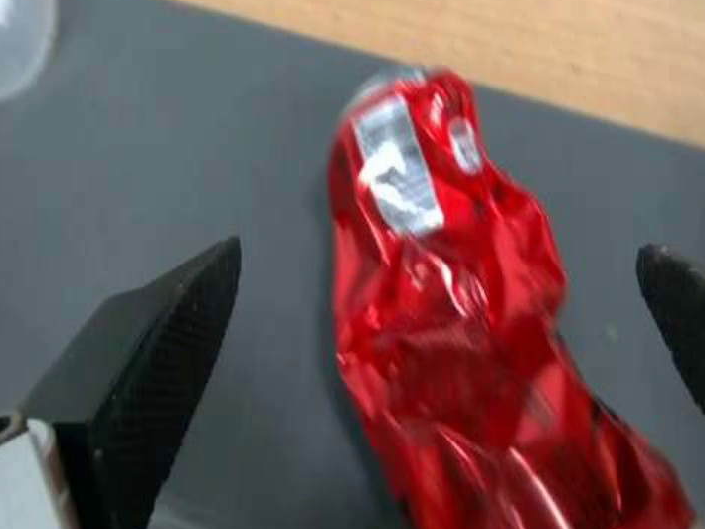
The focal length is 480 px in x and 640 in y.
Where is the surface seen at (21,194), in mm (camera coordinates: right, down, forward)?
(-130, -21, 202)

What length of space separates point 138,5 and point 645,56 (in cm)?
26.3

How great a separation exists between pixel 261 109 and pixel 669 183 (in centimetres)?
18.1

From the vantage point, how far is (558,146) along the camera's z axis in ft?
0.675

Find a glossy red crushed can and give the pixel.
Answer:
(473, 341)

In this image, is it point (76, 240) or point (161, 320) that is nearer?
point (161, 320)

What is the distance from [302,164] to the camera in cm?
20.5

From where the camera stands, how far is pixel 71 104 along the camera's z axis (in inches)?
8.78

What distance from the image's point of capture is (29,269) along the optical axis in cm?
18.7

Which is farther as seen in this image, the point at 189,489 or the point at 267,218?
the point at 267,218

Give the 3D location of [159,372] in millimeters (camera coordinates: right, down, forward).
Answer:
(-33, 14, 86)

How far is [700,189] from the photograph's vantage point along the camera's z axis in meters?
0.194

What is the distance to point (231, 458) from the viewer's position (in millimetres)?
155

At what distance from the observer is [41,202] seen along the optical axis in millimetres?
200

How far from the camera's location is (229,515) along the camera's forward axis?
149 millimetres

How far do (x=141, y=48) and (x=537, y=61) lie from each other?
0.638 feet

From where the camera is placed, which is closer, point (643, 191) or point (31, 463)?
point (31, 463)

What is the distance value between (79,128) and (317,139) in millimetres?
103
